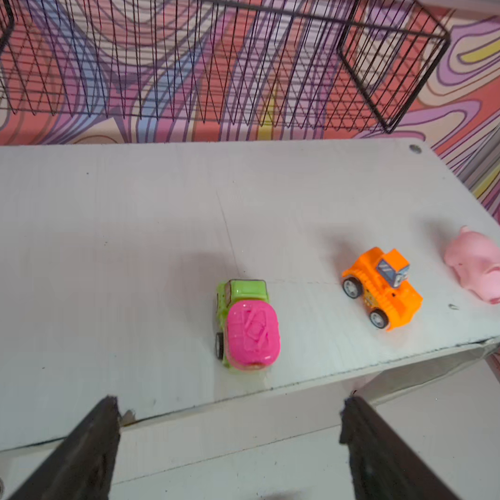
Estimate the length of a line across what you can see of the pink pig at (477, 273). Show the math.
True size ~ 3.5 cm
Opposite edges: (469, 290), (494, 242)
Size in pixels = sqrt((494 - 469)**2 + (290 - 242)**2) = 54 px
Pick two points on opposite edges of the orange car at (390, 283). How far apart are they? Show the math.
True size ~ 3.3 cm
Opposite edges: (364, 306), (409, 268)
Size in pixels = sqrt((409 - 364)**2 + (306 - 268)**2) = 59 px
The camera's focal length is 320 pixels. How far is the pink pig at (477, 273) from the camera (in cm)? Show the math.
Distance = focal length * true size / size in pixels = 320 * 3.5 / 54 = 20.7 cm
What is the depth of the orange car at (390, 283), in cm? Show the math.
Distance = focal length * true size / size in pixels = 320 * 3.3 / 59 = 17.9 cm
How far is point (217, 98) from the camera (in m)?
0.460
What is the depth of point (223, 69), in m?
0.431
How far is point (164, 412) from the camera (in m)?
0.149
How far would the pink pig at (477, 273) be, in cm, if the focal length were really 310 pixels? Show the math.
Distance = focal length * true size / size in pixels = 310 * 3.5 / 54 = 20.1 cm
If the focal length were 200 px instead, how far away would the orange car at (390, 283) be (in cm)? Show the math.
Distance = focal length * true size / size in pixels = 200 * 3.3 / 59 = 11.2 cm
